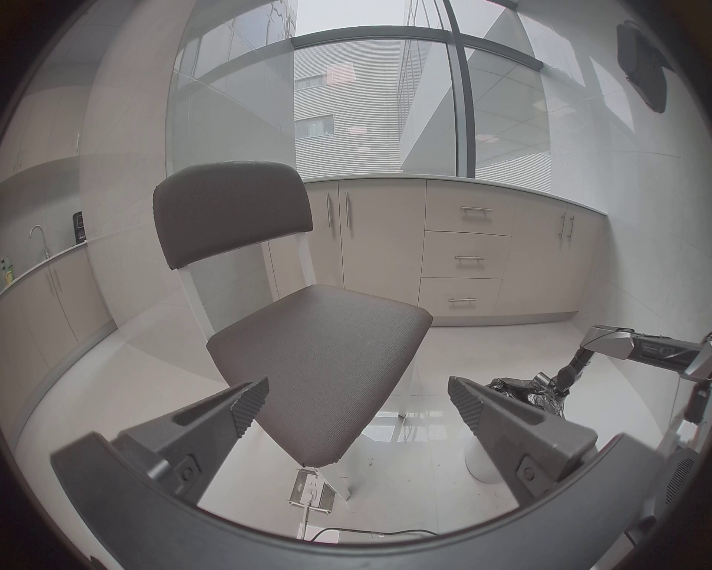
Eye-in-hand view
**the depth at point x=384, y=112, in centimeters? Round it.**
101 cm

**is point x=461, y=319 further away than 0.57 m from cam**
yes

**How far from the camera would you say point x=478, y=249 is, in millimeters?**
804 mm

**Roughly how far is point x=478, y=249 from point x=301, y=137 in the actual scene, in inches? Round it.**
54 in

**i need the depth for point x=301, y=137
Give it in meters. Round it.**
1.14 m

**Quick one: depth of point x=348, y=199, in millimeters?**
788 mm

